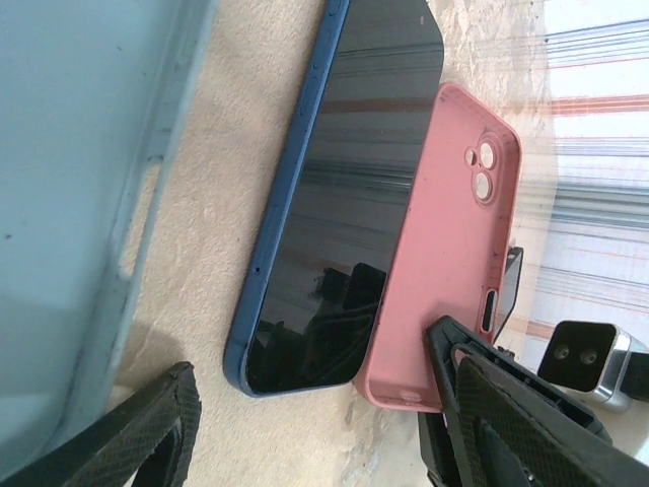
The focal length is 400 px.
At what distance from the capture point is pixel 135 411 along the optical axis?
0.071 metres

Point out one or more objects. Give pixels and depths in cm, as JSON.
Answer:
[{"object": "pink phone case", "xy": [446, 253], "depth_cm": 19.7}, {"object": "pale blue case", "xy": [70, 203], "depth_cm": 6.7}, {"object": "blue-edged phone", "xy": [345, 203], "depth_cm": 13.0}]

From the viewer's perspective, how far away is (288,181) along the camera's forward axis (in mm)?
108

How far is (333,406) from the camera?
16.1 cm

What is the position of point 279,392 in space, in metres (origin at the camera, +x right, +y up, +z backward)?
(-0.012, -0.045, -0.118)

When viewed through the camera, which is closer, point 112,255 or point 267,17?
point 112,255

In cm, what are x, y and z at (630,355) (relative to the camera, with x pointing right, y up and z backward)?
(16.3, -6.0, -20.5)

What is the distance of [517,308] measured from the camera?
0.553 meters

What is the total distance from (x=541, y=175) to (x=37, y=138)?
588 mm

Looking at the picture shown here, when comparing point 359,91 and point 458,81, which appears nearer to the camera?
point 359,91

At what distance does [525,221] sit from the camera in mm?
490

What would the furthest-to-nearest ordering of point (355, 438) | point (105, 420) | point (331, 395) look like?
point (355, 438) > point (331, 395) > point (105, 420)

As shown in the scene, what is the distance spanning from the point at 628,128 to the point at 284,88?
0.602 m

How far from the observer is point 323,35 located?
0.377 feet

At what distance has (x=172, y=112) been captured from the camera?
8.3cm

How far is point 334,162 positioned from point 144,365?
0.247 feet

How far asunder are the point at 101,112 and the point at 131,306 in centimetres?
3.9

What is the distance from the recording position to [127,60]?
7.1cm
